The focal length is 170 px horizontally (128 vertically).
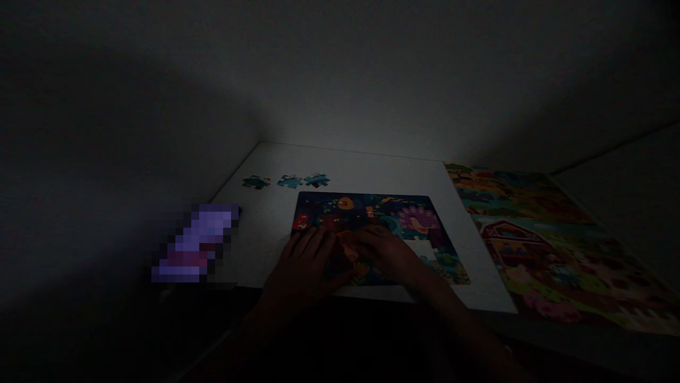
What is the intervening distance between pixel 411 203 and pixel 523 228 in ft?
0.838

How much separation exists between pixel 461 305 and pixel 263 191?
0.424 m

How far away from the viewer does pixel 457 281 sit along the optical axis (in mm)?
278

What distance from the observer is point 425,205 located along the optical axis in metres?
0.386

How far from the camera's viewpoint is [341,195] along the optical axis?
383mm

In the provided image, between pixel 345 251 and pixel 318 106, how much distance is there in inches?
20.04

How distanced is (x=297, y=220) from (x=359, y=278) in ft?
0.563

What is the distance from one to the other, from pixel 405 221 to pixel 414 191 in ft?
0.376

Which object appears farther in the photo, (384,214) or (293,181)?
(293,181)

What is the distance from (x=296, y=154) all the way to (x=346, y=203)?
0.794ft

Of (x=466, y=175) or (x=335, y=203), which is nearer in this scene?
(x=335, y=203)

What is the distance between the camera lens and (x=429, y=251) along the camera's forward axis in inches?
12.29

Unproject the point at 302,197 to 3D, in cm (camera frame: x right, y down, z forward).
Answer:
(-7.8, 1.5, 37.2)

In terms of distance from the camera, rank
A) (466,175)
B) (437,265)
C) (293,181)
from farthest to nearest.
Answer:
(466,175) > (293,181) > (437,265)

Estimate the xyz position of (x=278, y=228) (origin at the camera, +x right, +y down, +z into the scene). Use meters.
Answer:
(-0.113, 0.092, 0.317)

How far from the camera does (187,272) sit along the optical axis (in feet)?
0.900

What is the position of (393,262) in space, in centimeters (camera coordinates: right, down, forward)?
(8.1, 13.4, 23.9)

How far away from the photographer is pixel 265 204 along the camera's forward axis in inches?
13.79

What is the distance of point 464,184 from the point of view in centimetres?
44.7

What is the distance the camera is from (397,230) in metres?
0.335

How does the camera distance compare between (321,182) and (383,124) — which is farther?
(383,124)

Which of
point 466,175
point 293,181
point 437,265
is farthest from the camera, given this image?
point 466,175

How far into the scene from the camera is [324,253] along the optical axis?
273 mm
